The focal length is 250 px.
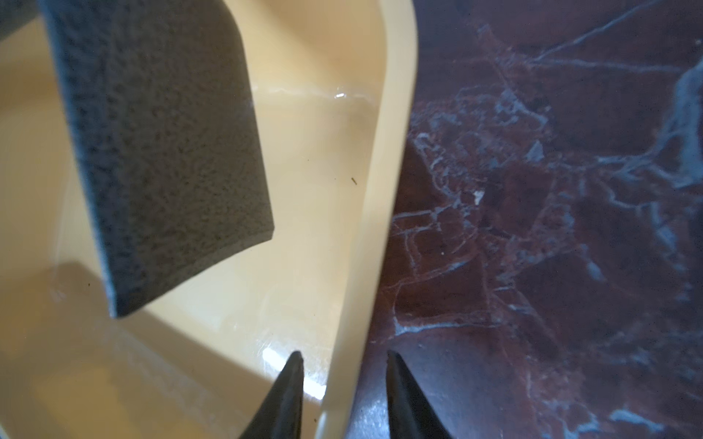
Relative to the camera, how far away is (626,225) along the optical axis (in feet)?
0.329

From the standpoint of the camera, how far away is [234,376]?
0.551 feet

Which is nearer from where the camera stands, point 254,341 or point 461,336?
point 461,336

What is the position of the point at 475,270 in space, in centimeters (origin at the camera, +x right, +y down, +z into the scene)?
(6.4, 2.3, 12.0)

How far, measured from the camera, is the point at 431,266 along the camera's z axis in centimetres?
12.7

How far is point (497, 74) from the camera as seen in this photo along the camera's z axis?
0.395ft

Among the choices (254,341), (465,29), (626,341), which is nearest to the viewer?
(626,341)

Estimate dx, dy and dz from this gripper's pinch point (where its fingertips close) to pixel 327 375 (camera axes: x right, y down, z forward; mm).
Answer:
(-10, 32, 47)

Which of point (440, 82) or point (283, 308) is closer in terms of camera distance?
point (440, 82)

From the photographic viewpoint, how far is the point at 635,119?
0.331ft

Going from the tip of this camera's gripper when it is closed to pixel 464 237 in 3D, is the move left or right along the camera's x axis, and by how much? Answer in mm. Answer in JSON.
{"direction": "right", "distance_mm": 59}

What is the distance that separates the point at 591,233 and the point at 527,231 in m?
0.023

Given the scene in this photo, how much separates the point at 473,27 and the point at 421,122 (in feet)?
0.161

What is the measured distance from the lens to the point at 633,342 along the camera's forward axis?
98mm

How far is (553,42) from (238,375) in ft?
0.807

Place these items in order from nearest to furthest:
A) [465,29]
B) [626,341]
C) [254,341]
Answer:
[626,341] → [465,29] → [254,341]

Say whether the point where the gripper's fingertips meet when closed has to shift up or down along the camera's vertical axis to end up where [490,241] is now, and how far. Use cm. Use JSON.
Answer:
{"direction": "up", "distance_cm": 4.2}

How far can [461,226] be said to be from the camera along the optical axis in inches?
4.85

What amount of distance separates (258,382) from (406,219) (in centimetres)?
13.6

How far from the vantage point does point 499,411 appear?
113 millimetres

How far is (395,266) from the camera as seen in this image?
0.134 m

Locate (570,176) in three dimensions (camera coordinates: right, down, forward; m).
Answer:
(0.099, -0.018, 0.108)

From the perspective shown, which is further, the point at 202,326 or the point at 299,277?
the point at 202,326

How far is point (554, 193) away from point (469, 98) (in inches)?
2.25

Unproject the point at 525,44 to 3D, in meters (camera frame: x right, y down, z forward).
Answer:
(0.086, -0.078, 0.117)

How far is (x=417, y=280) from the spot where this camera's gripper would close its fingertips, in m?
0.056

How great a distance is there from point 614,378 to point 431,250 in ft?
0.273
